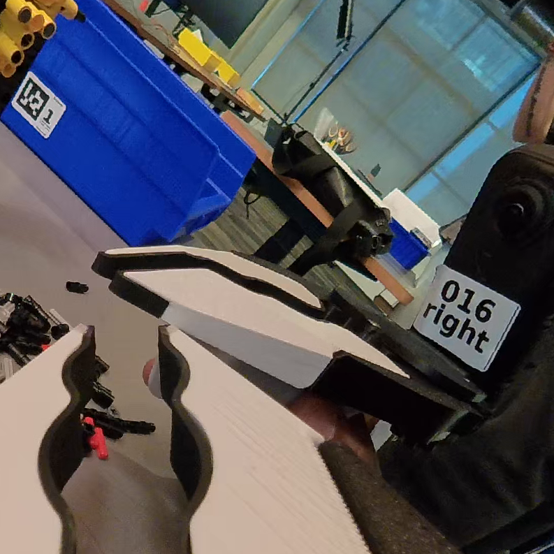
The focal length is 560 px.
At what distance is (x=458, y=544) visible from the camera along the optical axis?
98.4cm

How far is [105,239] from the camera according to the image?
0.433 meters

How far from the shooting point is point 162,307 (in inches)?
5.87

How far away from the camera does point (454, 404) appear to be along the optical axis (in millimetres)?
198

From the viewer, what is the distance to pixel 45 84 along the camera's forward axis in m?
0.440

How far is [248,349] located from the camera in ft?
0.528

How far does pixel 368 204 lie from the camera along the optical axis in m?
1.713

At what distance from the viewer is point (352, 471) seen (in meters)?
0.091
